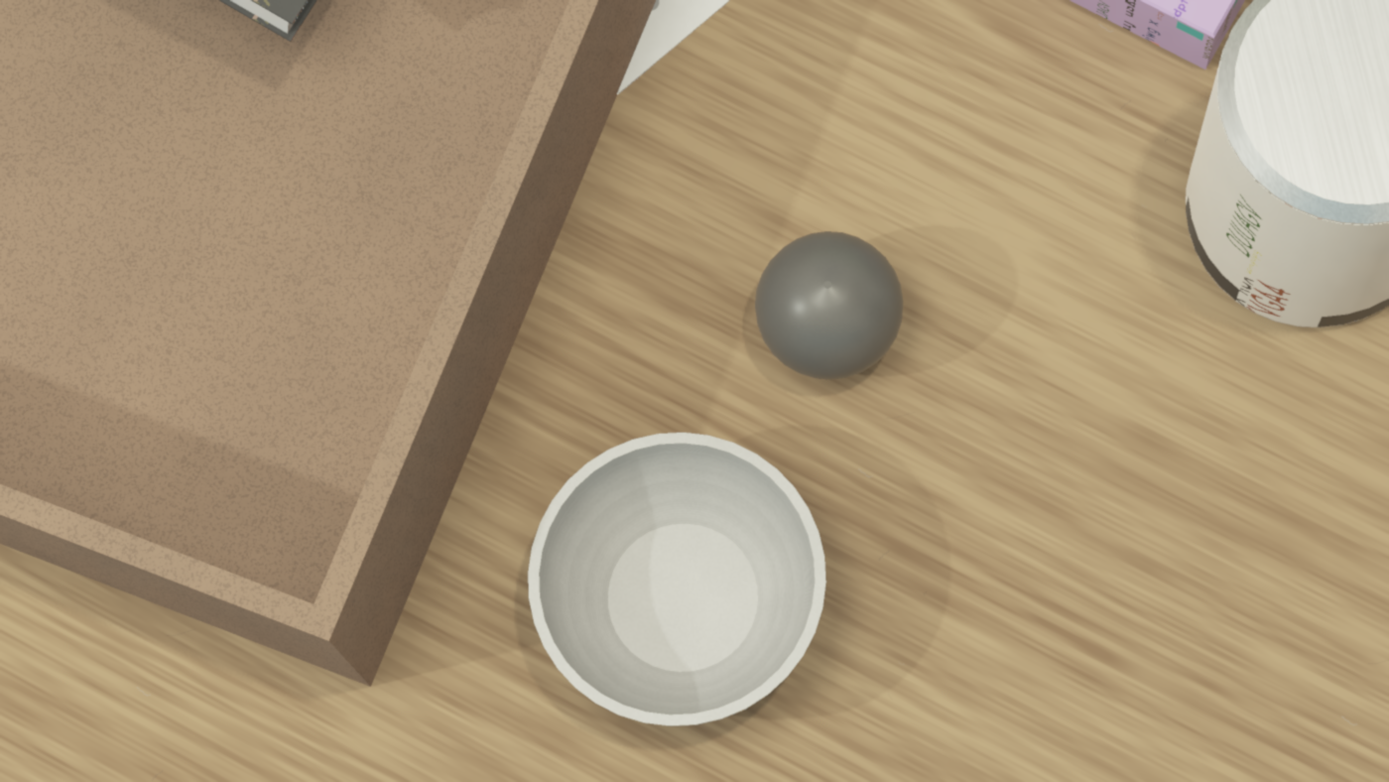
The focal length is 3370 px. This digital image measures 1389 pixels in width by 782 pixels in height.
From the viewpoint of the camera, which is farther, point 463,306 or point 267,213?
point 267,213

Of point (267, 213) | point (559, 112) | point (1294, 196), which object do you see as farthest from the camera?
point (267, 213)

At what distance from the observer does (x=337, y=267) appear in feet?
3.29

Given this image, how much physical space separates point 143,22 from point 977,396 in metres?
0.28

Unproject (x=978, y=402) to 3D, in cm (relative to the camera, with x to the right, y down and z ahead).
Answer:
(8.3, 0.3, 98.5)

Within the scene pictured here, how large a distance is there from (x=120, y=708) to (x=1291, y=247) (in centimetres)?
35.9

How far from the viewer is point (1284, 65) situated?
88.9 centimetres

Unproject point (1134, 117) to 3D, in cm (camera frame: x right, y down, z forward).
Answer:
(13.1, -8.1, 100.4)

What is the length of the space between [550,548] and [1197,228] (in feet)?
0.68

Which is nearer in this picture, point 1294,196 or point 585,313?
point 1294,196

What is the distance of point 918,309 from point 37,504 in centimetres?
26.2

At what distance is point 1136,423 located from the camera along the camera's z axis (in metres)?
0.98

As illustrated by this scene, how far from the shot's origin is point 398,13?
1.02 meters

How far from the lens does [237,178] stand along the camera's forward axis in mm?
1012

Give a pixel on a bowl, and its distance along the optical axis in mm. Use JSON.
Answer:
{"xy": [677, 579], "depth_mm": 972}

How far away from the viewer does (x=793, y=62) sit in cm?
101.4

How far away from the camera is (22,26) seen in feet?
3.37

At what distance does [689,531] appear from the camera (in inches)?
38.41
